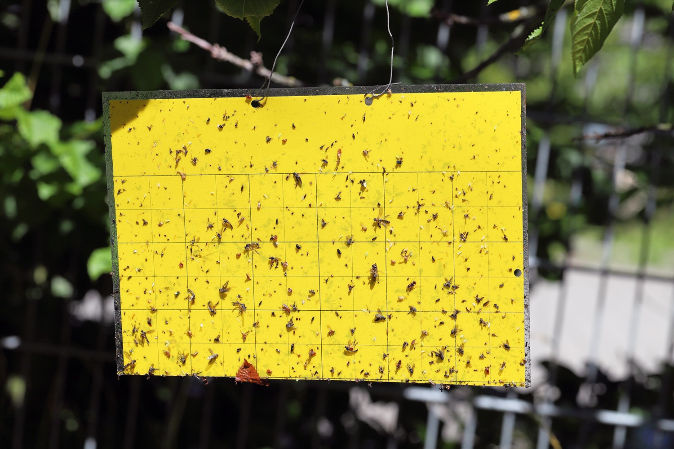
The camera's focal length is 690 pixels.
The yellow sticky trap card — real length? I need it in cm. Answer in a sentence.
It's about 22.5 cm long.
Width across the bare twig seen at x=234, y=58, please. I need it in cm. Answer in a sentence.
It measures about 0.6 cm.
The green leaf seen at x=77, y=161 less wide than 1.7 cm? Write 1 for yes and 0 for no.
0
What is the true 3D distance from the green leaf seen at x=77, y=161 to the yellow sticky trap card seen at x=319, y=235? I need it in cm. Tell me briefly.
Close to 24.8 cm.
